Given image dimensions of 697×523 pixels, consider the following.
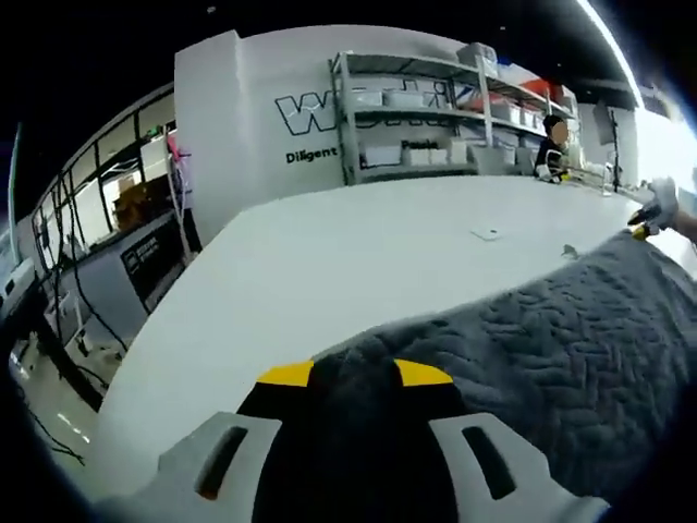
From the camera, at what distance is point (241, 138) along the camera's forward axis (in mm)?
1858

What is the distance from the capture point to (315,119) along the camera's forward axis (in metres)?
2.070

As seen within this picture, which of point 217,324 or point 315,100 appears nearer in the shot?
point 217,324

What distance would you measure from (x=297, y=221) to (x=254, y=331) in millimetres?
318

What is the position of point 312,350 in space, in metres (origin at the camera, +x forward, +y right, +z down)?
(0.153, -0.029, 0.062)

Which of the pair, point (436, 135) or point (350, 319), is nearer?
point (350, 319)

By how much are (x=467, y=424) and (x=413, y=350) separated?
0.064m

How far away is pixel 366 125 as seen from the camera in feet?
7.256

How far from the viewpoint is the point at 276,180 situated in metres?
2.209

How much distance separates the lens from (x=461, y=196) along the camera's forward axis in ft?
1.689

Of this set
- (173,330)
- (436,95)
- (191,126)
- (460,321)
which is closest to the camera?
(460,321)

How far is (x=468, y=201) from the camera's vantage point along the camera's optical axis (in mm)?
474

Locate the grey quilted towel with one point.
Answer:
(545, 349)

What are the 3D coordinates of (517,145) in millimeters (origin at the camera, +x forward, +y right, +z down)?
(2669, 2670, -1876)

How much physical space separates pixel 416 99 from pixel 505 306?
2.487 meters

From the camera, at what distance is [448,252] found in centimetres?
26.1

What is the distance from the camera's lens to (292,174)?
7.363 ft

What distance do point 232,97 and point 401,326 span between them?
2.559m
